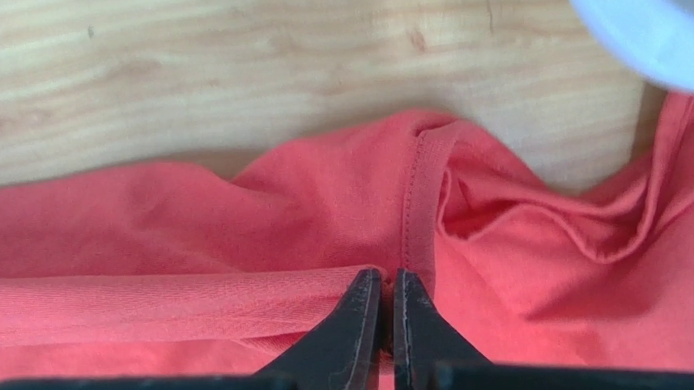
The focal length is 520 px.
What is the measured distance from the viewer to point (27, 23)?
21.8 cm

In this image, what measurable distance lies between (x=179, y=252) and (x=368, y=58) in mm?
105

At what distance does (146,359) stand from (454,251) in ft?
0.44

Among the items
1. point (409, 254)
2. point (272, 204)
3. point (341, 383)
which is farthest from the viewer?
point (272, 204)

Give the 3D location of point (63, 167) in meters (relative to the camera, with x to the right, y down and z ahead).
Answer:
(-0.117, -0.011, 0.227)

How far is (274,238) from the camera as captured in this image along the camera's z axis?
197 millimetres

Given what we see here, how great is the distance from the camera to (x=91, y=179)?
8.67 inches

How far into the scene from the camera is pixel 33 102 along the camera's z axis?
22.3 cm

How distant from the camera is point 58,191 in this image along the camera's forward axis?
0.724ft

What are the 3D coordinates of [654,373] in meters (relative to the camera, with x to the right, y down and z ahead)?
(0.020, 0.012, 0.032)

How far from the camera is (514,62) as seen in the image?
0.20 m

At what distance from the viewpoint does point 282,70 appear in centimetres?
21.2

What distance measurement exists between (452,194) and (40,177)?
0.563ft

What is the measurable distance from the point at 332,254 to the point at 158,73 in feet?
0.34

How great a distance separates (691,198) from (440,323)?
0.13 m

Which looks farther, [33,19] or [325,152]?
[33,19]

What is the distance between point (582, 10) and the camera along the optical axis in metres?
0.10

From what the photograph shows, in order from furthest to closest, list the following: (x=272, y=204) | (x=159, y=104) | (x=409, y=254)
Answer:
(x=159, y=104) > (x=272, y=204) > (x=409, y=254)

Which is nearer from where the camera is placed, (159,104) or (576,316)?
(576,316)

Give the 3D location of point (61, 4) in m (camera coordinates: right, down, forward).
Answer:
(-0.110, -0.074, 0.215)

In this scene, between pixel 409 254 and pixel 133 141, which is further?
pixel 133 141

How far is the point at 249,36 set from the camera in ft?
0.69

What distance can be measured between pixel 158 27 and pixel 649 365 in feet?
0.75
